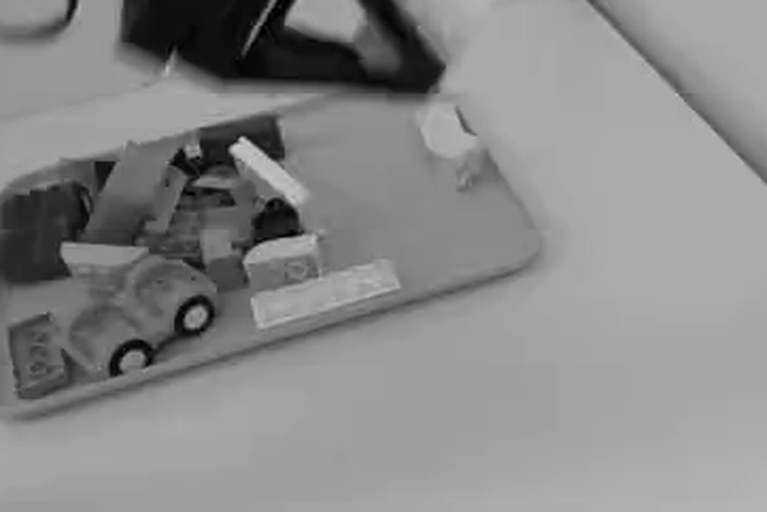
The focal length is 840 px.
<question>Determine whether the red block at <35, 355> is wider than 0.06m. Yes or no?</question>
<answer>no</answer>
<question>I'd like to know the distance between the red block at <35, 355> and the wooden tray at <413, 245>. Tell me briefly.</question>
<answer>Roughly 0.256m.</answer>
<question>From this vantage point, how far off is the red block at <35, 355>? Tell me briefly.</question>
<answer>0.527m, roughly.</answer>
